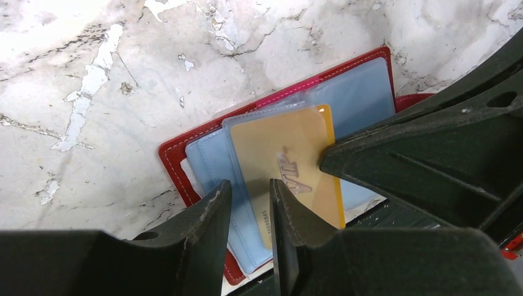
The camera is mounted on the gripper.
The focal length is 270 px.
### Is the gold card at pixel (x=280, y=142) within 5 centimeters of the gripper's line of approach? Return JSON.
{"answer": true}

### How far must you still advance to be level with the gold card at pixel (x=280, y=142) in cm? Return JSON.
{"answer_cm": 1.7}

